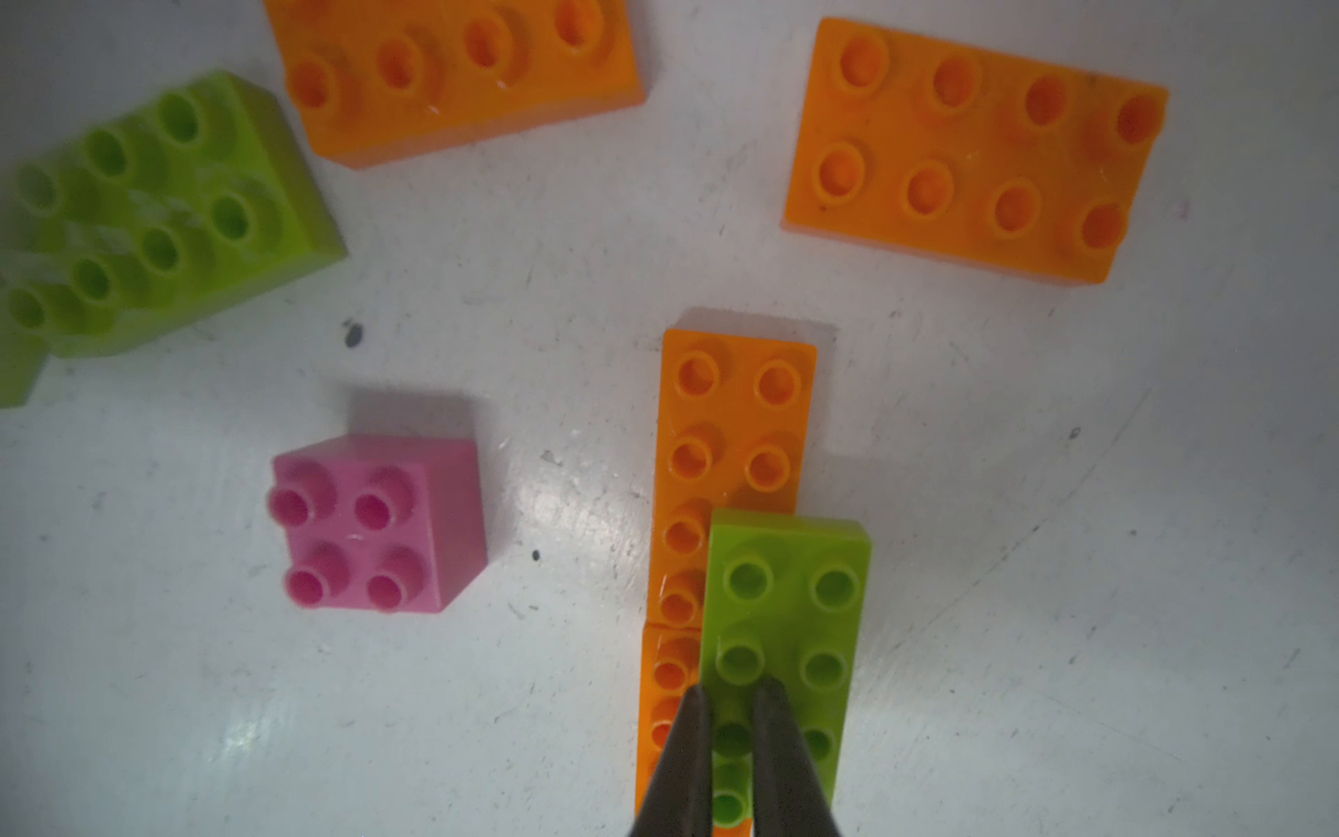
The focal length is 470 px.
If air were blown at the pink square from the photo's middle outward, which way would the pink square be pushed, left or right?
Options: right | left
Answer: left
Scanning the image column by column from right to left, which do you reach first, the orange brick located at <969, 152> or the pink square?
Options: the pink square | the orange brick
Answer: the orange brick
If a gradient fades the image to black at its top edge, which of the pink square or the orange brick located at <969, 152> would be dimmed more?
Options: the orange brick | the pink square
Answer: the orange brick
